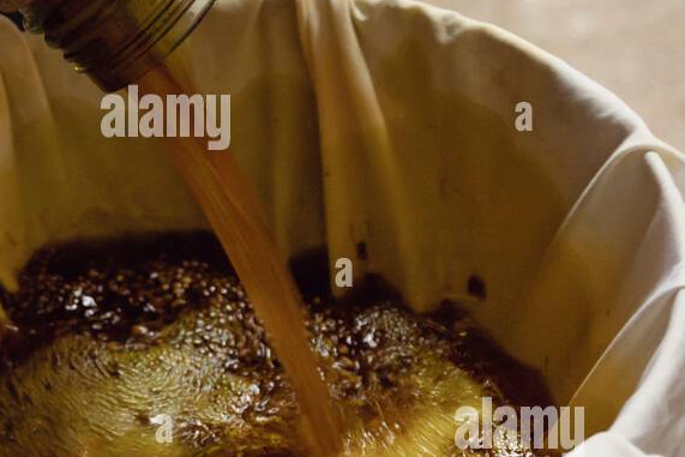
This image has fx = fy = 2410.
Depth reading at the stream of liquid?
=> It's about 801 millimetres away.
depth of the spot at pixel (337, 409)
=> 824 millimetres.
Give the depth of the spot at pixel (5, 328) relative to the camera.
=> The spot at pixel (5, 328) sits about 847 millimetres away.
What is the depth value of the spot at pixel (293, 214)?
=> About 875 millimetres from the camera.
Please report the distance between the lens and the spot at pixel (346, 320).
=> The spot at pixel (346, 320) sits about 861 millimetres away.
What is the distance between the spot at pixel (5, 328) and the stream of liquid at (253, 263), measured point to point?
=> Straight line: 100 millimetres.
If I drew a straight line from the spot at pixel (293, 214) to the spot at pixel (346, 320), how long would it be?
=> ~44 millimetres
